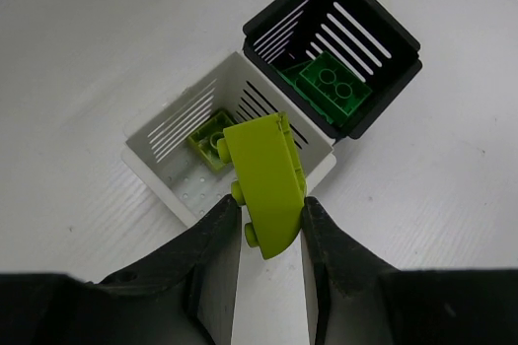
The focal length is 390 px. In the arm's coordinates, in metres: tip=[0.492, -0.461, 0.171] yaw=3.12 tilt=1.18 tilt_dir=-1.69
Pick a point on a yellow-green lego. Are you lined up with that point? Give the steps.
Yellow-green lego: pixel (267, 180)
Spot straight below the gripper: (269, 203)
Gap right in the picture ≈ -0.005 m
Gap up in the picture ≈ 0.003 m
Picture right, in the arm's axes = (cos(yaw), sin(yaw)) = (cos(3.12), sin(3.12)) = (-1.000, 0.022)
Picture up, in the arm's axes = (-sin(yaw), cos(yaw)) = (-0.022, -1.000)
Move = gap right * picture right + gap up * picture up = -0.005 * (-1.000, 0.022) + 0.003 * (-0.022, -1.000) = (0.005, -0.003) m
New position = tip + move = (0.492, -0.461) + (0.005, -0.003) = (0.497, -0.464) m
Distance to move = sqrt(0.005^2 + (-0.003)^2) = 0.006 m
Lined up (within 0.02 m)? 0.006 < 0.02, so yes
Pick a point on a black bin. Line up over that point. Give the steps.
Black bin: pixel (381, 28)
Spot straight below the gripper: (269, 203)
Gap right in the picture ≈ 0.076 m
Gap up in the picture ≈ 0.116 m
Picture right, in the arm's axes = (cos(yaw), sin(yaw)) = (cos(3.12), sin(3.12)) = (-1.000, 0.022)
Picture up, in the arm's axes = (-sin(yaw), cos(yaw)) = (-0.022, -1.000)
Move = gap right * picture right + gap up * picture up = 0.076 * (-1.000, 0.022) + 0.116 * (-0.022, -1.000) = (-0.079, -0.114) m
New position = tip + move = (0.492, -0.461) + (-0.079, -0.114) = (0.413, -0.575) m
Distance to move = sqrt((-0.079)^2 + (-0.114)^2) = 0.139 m
Lined up already (within 0.02 m)? 0.139 >= 0.02, so no
